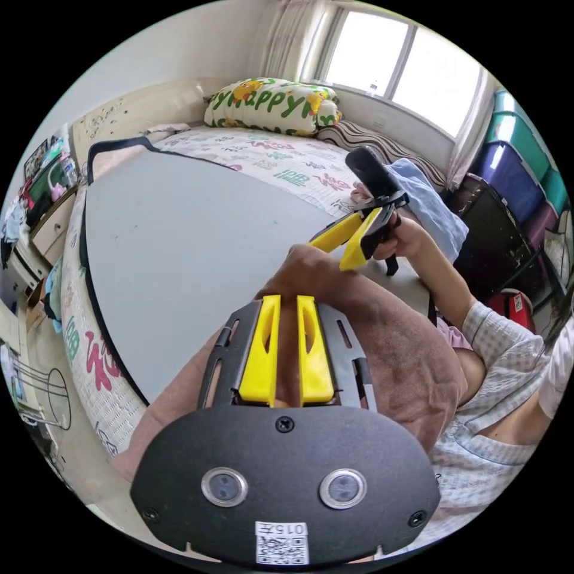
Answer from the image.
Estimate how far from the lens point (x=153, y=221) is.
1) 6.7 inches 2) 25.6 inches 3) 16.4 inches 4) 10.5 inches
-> 4) 10.5 inches
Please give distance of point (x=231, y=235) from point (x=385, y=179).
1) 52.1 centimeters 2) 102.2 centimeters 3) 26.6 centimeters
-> 3) 26.6 centimeters
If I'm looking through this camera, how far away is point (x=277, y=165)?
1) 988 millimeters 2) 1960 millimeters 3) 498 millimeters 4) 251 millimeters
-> 3) 498 millimeters
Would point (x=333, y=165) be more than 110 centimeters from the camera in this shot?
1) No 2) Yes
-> 1) No
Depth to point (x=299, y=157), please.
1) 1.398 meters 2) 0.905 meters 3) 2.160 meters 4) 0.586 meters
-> 4) 0.586 meters
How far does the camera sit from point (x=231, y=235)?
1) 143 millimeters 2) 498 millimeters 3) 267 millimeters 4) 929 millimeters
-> 3) 267 millimeters
